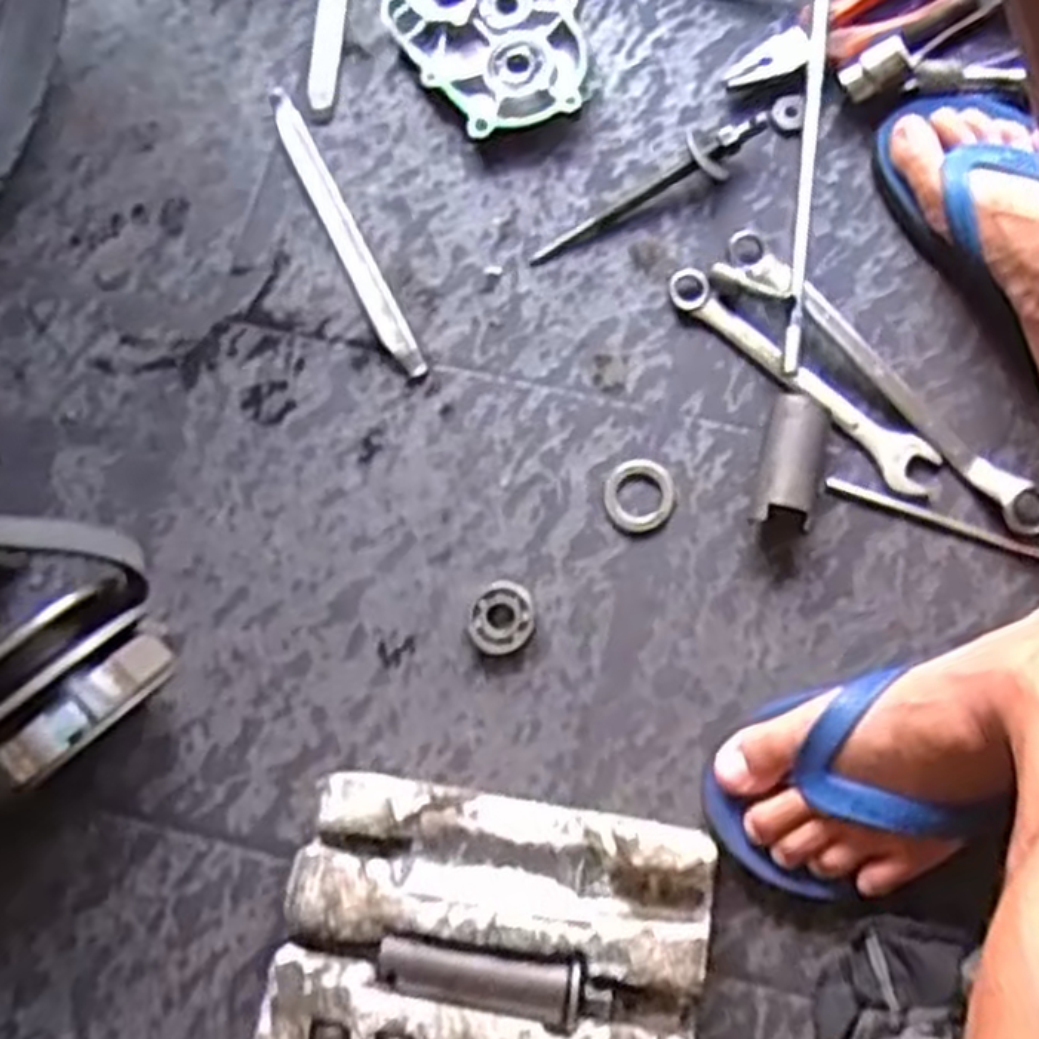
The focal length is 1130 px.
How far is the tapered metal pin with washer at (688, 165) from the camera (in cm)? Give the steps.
Edges: (532, 255), (796, 135)
Real span ≈ 18.6 cm
Apparent span = sqrt((796 - 532)^2 + (255 - 135)^2) = 290 px
Distance = focal length * real span / apparent span = 1130 * 18.6 / 290 = 72.5 cm
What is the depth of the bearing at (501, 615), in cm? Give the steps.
Edges: (502, 579), (502, 660)
Real span ≈ 4.7 cm
Apparent span = 660 - 579 = 81 px
Distance = focal length * real span / apparent span = 1130 * 4.7 / 81 = 65.6 cm
